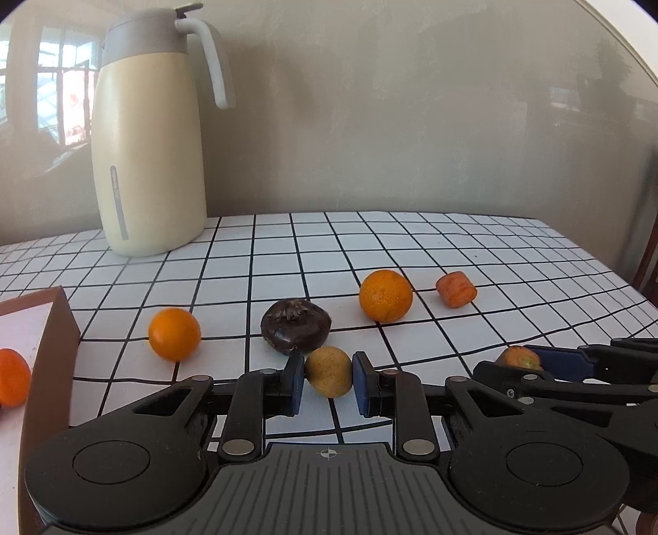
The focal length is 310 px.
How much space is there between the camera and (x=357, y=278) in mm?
279

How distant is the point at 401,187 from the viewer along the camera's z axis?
0.454 m

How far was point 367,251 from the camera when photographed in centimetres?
32.6

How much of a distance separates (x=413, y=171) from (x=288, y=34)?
27.9cm

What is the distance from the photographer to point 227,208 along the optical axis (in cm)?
42.2

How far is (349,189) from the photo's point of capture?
1.455 feet

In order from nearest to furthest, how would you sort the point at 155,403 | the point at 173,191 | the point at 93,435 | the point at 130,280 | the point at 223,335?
the point at 93,435, the point at 155,403, the point at 223,335, the point at 130,280, the point at 173,191

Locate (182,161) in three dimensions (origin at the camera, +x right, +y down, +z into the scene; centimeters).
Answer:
(-15.2, -12.7, 27.4)

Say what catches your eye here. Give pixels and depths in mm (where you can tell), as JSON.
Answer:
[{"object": "small tan fruit", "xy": [329, 371], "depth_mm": 140}, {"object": "dark brown fruit", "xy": [296, 331], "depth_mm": 181}, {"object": "small orange", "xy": [174, 333], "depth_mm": 164}, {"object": "checked worktop", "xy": [493, 255], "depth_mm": 341}, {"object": "carrot chunk", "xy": [456, 289], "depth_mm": 234}, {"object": "cardboard box", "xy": [49, 329]}]

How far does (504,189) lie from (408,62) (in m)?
0.289

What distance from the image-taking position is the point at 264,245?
326mm

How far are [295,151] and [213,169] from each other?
11.8cm

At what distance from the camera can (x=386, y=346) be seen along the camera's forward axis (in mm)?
206

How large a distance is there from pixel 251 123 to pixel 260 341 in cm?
31.1

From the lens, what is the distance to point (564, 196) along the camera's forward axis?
516mm

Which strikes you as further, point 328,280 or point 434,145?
point 434,145

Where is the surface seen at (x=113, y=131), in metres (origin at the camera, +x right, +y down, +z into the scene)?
(-0.211, -0.149, 0.217)

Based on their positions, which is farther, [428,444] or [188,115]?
[188,115]
